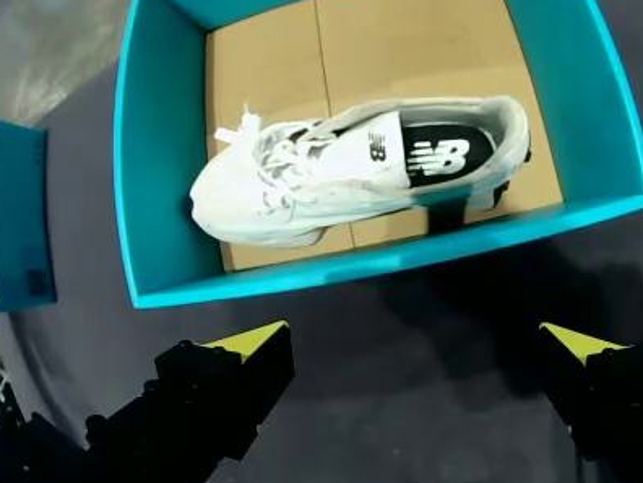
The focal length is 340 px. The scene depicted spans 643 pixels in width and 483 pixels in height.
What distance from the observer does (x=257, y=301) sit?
0.36 meters

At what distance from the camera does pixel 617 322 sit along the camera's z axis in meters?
0.26

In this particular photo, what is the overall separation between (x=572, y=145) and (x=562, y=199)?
0.06m

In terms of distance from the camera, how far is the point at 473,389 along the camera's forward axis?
1.005ft

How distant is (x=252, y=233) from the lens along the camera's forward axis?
0.28 metres

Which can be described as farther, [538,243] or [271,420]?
[271,420]

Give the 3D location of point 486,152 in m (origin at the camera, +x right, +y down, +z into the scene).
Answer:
(0.131, -0.072, 0.246)

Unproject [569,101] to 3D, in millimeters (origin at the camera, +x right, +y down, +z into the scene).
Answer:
(197, -114, 208)

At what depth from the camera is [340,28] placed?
31.3 centimetres

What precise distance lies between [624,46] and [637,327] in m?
0.34

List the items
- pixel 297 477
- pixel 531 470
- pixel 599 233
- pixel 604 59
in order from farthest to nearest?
pixel 297 477 → pixel 531 470 → pixel 599 233 → pixel 604 59

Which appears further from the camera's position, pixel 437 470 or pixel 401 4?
pixel 437 470

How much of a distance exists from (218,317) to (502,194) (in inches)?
12.88

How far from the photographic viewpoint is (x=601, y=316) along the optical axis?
0.27 meters

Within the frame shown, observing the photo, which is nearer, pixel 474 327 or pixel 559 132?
pixel 559 132

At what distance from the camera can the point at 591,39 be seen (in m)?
0.15

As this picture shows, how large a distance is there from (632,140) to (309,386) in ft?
1.21

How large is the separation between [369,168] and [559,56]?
19.1 cm

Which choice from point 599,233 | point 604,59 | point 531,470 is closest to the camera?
point 604,59

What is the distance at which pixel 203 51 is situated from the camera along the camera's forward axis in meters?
0.35

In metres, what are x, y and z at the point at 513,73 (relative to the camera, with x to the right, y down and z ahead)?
(0.184, -0.167, 0.270)

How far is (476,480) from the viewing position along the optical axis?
31.1 centimetres
